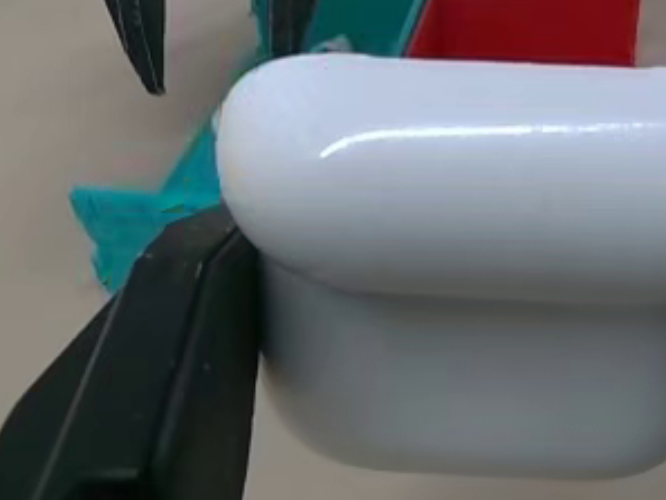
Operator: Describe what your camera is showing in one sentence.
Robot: A glossy white object with rounded edges is close to the camera beside a black gripper finger, with teal and red items behind it on a pale beige surface.
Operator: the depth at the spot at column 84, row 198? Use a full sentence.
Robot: Seen from the camera, the spot at column 84, row 198 lies at a depth of 22.2 cm.
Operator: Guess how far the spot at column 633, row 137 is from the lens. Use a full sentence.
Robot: Measured from the camera, the spot at column 633, row 137 is 7.0 cm away.
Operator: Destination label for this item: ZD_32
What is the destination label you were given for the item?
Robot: The destination label is ZD_32.
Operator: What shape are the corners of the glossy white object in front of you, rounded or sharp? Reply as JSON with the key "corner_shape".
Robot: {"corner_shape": "rounded"}
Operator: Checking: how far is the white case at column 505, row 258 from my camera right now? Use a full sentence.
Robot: The z-distance from the camera to the white case at column 505, row 258 is 7.4 cm.
